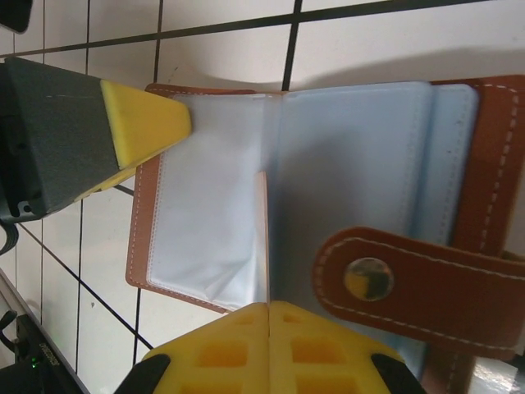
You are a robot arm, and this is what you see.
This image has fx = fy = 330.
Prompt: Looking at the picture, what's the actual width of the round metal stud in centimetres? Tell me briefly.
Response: Around 1.1 centimetres across.

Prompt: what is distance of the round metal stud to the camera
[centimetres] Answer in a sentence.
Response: The depth is 7.3 centimetres.

